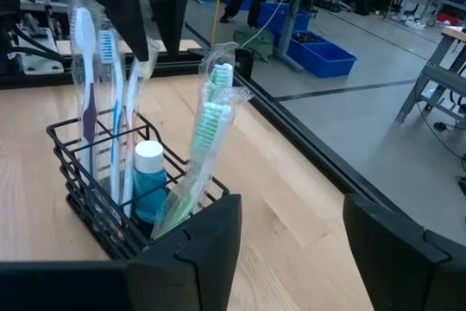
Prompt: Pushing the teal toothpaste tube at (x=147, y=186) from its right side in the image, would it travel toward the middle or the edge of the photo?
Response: the edge

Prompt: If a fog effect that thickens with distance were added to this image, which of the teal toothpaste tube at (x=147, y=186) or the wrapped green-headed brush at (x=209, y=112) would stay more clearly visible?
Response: the wrapped green-headed brush

